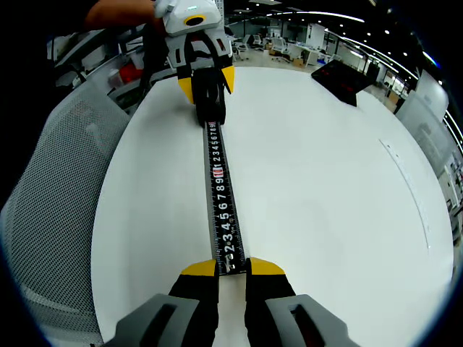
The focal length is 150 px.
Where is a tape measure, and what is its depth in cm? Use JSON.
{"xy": [228, 252], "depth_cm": 11.8}
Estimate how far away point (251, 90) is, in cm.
30.8
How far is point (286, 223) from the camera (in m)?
0.141
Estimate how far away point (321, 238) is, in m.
0.130
